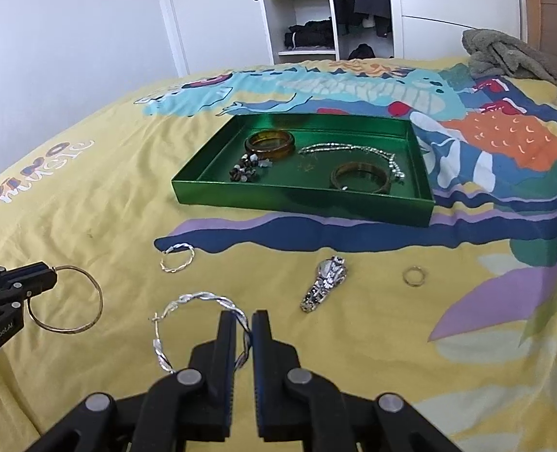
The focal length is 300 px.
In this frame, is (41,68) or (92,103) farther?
(92,103)

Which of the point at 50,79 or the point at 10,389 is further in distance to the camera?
the point at 50,79

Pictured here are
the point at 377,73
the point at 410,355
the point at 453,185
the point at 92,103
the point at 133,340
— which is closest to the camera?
the point at 410,355

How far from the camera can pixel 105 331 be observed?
0.749 ft

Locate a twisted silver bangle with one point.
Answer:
(171, 316)

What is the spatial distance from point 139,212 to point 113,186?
110 millimetres

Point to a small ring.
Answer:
[414, 275]

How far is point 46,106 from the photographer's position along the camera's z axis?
53.21 inches

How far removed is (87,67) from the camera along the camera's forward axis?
5.066 feet

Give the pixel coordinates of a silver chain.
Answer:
[365,149]

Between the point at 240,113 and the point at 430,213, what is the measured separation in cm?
44.4

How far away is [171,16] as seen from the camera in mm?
2006

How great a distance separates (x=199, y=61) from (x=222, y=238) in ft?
8.296

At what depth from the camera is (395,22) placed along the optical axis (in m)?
1.182

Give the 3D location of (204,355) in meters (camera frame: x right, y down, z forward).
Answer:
(-0.023, 0.041, 0.086)

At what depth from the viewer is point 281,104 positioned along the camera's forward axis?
605mm

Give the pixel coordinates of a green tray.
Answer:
(287, 204)

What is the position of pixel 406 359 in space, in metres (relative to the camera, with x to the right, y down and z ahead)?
(0.094, 0.093, 0.182)

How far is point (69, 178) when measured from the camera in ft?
1.585

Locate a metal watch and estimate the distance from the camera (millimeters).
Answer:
(324, 289), 244 millimeters

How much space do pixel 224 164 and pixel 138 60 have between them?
2244 millimetres

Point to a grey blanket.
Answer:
(501, 54)

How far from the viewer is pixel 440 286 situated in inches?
8.91
